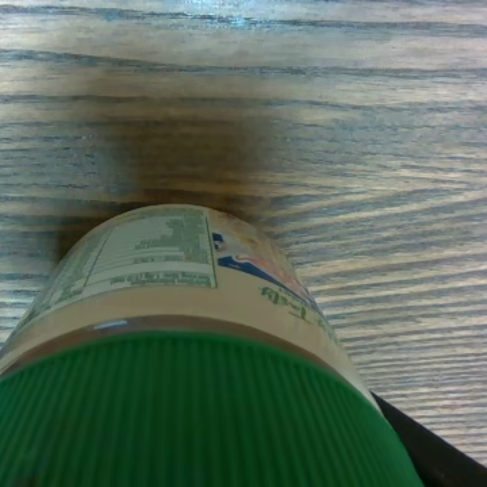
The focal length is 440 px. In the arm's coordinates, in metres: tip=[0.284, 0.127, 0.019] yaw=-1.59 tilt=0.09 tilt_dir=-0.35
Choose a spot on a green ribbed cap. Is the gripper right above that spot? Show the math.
Green ribbed cap: at (154, 407)
Where the gripper would land: (177, 334)
Offset right in the image ≈ -0.004 m
Offset up in the image ≈ 0.028 m (measured in the arm's xy plane; from this camera angle, the point appears below the landing spot)
Image right, in the arm's axes = (cos(yaw), sin(yaw)) = (cos(-1.59), sin(-1.59)) = (-0.019, -1.000)
Image up, in the arm's axes = (-sin(yaw), cos(yaw)) = (1.000, -0.019)
Move = offset right * image right + offset up * image up = -0.004 * (-0.019, -1.000) + 0.028 * (1.000, -0.019) = (0.028, 0.003) m
Target = tip + move = (0.284, 0.127) + (0.028, 0.003) = (0.312, 0.130) m
Length of the move = sqrt(0.028^2 + 0.003^2) = 0.028 m
Lined up (within 0.02 m)? 0.028 >= 0.02, so no
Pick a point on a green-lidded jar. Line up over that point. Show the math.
Green-lidded jar: at (171, 379)
Where the gripper would land: (177, 334)
Offset right in the image ≈ -0.002 m
Offset up in the image ≈ 0.029 m (measured in the arm's xy plane; from this camera angle, the point appears below the landing spot)
Image right, in the arm's axes = (cos(yaw), sin(yaw)) = (cos(-1.59), sin(-1.59)) = (-0.019, -1.000)
Image up, in the arm's axes = (-sin(yaw), cos(yaw)) = (1.000, -0.019)
Move = offset right * image right + offset up * image up = -0.002 * (-0.019, -1.000) + 0.029 * (1.000, -0.019) = (0.029, 0.001) m
Target = tip + move = (0.284, 0.127) + (0.029, 0.001) = (0.313, 0.128) m
Length of the move = sqrt(0.029^2 + 0.001^2) = 0.029 m
Lined up already (within 0.02 m)? 0.029 >= 0.02, so no
